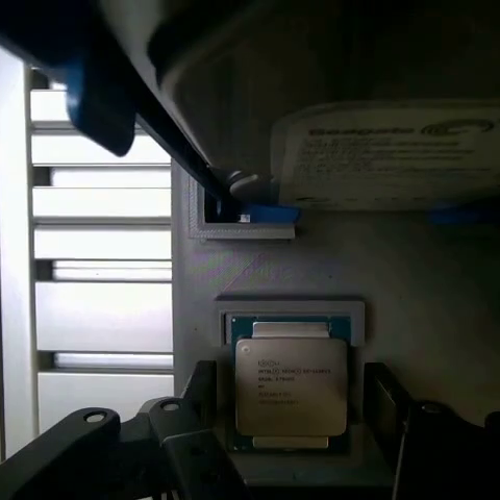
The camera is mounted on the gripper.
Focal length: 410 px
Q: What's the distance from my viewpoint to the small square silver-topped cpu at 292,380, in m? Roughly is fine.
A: 0.15
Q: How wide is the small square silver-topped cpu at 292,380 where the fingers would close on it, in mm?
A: 41
